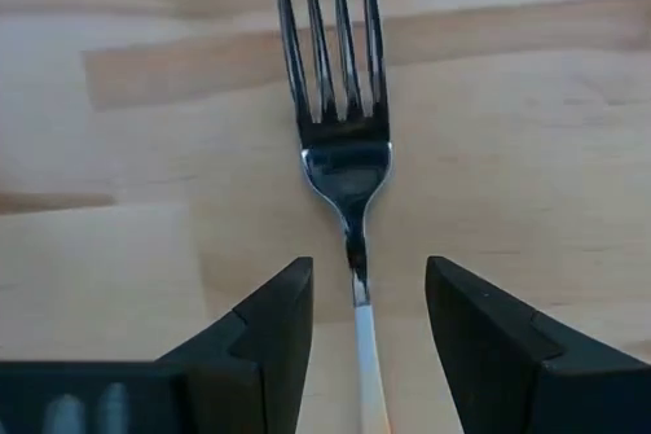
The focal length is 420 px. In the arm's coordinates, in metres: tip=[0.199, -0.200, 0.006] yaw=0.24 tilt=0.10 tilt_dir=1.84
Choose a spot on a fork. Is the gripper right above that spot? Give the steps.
Fork: at (344, 162)
Spot straight below the gripper: (370, 249)
Offset right in the picture ≈ -0.008 m
Offset up in the picture ≈ 0.028 m
Picture right, in the arm's axes = (cos(yaw), sin(yaw)) = (cos(0.24), sin(0.24)) = (0.971, 0.238)
Picture up, in the arm's axes = (-sin(yaw), cos(yaw)) = (-0.238, 0.971)
Move = offset right · picture right + offset up · picture up = -0.008 · (0.971, 0.238) + 0.028 · (-0.238, 0.971) = (-0.014, 0.025) m
Target = tip + move = (0.199, -0.200) + (-0.014, 0.025) = (0.185, -0.175) m
Distance to move = √((-0.014)² + 0.025²) = 0.029 m
Lined up (within 0.02 m)? 0.029 ≥ 0.02, so no
